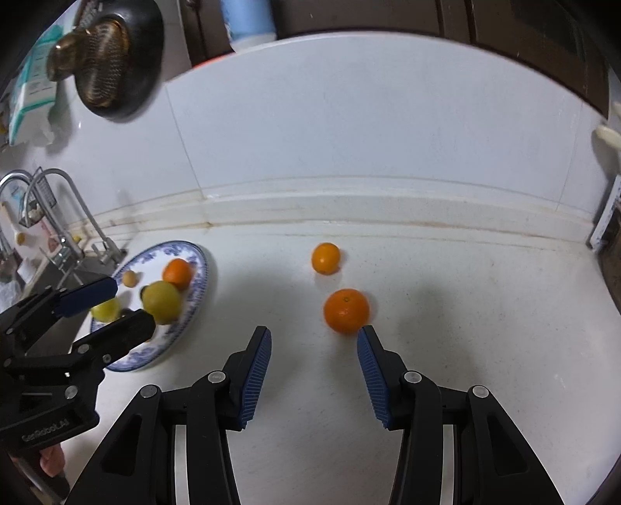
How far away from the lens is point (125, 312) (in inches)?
9.01

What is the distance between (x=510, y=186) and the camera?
237 mm

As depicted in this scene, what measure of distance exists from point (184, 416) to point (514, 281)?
0.329 m

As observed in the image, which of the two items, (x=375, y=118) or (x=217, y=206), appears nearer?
(x=375, y=118)

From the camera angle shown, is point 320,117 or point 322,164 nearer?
point 320,117

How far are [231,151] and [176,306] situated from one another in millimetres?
211

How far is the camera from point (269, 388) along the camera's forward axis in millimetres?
183

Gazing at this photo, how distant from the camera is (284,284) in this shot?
262 mm

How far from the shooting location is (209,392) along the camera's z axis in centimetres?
6.7

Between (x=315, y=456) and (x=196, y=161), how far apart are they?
0.383 m

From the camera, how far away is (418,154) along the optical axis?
24.8 cm

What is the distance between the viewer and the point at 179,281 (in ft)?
0.843

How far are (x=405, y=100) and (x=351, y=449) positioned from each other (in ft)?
1.097

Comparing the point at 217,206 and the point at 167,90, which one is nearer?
the point at 167,90

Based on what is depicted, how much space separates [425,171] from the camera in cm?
26.2

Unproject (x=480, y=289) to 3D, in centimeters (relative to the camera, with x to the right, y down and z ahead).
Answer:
(18.6, 2.5, 22.0)

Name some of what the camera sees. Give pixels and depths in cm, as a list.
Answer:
- larger orange (346, 311): 19.4 cm
- counter (446, 311): 21.0 cm

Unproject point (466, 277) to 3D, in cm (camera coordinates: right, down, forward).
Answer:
(17.4, 1.2, 23.4)
